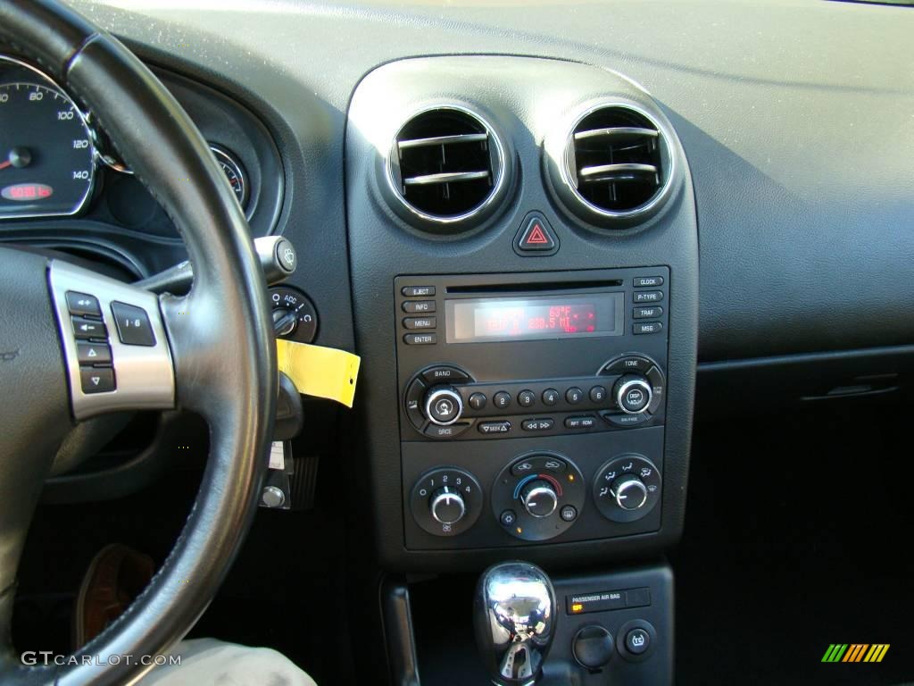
- Say the depth of the yellow tag.
- From where the picture was taken, the yellow tag is about 36.5 in away.
- Estimate the camera's range to the radio display screen.
- The camera sees the radio display screen at a depth of 39.6 in.
- Camera-to-dashboard vent bezel at (458, 177) range?
- The range from the camera to the dashboard vent bezel at (458, 177) is 38.2 in.
- Along the viewing direction, how far away is the surface at (472, 534)?
- From the lens, the surface at (472, 534) is about 41.1 in away.
- Straight-line distance, the radio display screen at (534, 318) to the vent slat at (443, 140)?
- The distance separating the radio display screen at (534, 318) and the vent slat at (443, 140) is roughly 5.9 in.
- What's the length of the vector from the yellow tag at (319, 370) to the surface at (472, 534)?
- Measured point to point, the yellow tag at (319, 370) and the surface at (472, 534) are 8.1 in apart.
- Can you tell how far the vent slat at (443, 140) is from the camera?
- The distance between the lens and the vent slat at (443, 140) is 38.4 in.
- What's the depth of the air vent at (446, 164) in this frame?
- In camera coordinates, the air vent at (446, 164) has a depth of 39.9 in.
